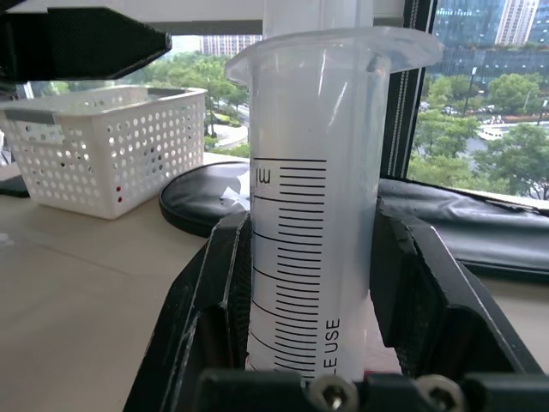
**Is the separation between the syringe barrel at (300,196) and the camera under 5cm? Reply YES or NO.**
NO.

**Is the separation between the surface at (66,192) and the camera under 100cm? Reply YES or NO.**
YES.

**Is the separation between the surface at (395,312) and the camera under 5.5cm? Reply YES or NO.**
NO.

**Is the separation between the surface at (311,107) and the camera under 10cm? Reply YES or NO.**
YES.

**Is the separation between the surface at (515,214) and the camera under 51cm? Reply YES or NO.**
YES.

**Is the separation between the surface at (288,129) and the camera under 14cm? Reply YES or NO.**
YES.

